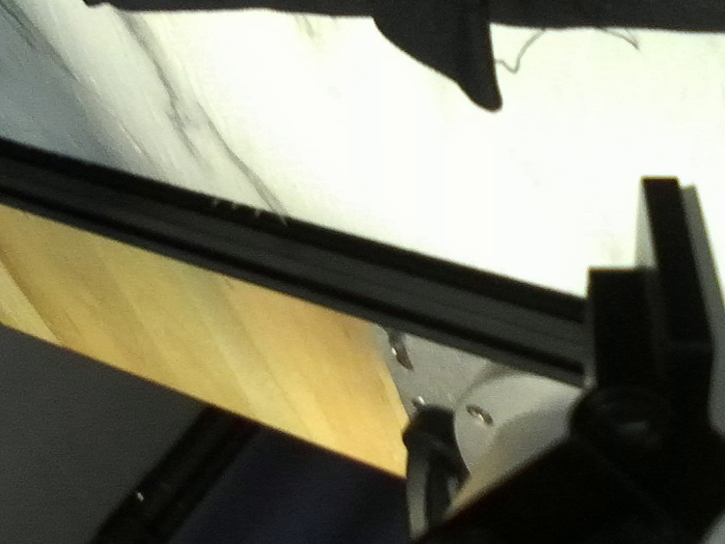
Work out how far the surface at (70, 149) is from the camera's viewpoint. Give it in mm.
Seen from the camera, the surface at (70, 149) lies at a depth of 382 mm.
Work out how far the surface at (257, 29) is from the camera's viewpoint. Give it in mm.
Seen from the camera, the surface at (257, 29) lies at a depth of 273 mm.
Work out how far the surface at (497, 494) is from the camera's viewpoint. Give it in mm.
Seen from the camera, the surface at (497, 494) lies at a depth of 101 mm.
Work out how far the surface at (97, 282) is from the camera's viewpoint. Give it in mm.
Seen from the camera, the surface at (97, 282) lies at a depth of 484 mm.
